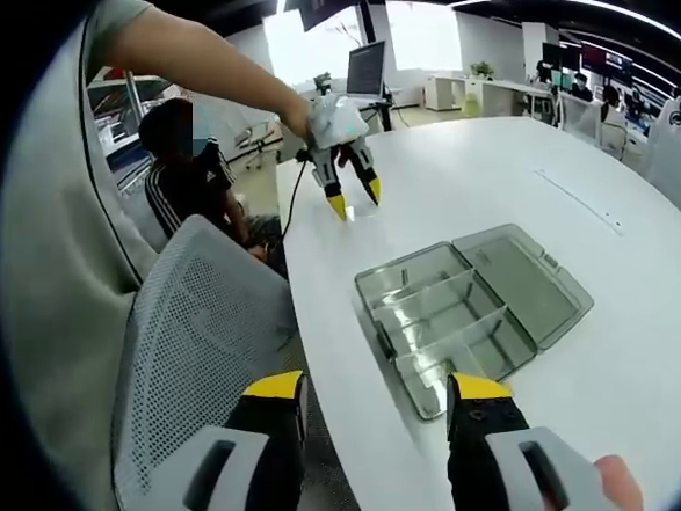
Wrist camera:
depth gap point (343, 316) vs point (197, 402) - 4.6 inches
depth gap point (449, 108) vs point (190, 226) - 139.1 inches
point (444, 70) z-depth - 138.1 inches
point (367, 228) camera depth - 15.4 inches
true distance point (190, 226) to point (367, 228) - 10.3 inches
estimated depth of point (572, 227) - 10.8 inches
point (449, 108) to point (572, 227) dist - 189.1 inches
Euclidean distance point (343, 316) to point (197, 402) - 7.4 inches
